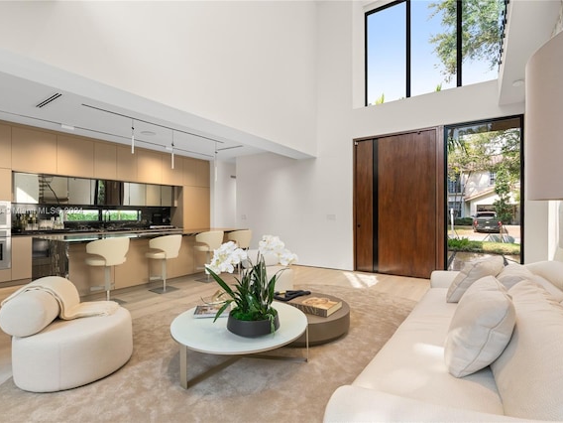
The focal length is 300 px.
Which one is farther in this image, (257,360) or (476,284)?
(257,360)

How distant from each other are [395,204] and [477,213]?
1.25m

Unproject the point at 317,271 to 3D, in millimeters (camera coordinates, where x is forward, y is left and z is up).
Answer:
(6060, -714, -1191)

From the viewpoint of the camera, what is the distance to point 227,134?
14.8 feet

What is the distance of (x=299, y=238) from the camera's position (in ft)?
22.1

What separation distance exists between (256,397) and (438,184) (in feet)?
15.3

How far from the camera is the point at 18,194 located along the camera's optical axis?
5.01m

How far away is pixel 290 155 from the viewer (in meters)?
6.22

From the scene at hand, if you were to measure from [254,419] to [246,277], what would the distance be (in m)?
0.80

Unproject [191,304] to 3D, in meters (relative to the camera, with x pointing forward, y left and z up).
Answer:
(3.80, 1.13, -1.17)

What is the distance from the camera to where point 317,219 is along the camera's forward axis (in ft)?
21.3

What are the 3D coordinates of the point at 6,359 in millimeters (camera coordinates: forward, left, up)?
(2370, 2197, -1183)

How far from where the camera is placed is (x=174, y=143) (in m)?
6.32

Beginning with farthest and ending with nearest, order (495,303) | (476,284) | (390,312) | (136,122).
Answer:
(136,122) → (390,312) → (476,284) → (495,303)

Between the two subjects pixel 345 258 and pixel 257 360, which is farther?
pixel 345 258

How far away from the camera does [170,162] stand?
7263mm

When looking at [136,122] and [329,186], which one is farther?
[329,186]

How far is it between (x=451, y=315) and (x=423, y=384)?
3.53 feet

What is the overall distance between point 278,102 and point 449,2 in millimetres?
3602

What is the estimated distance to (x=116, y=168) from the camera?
627cm

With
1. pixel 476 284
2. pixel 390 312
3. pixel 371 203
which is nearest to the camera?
pixel 476 284

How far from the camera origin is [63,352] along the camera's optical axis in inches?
75.4

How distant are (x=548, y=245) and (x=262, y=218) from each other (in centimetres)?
515
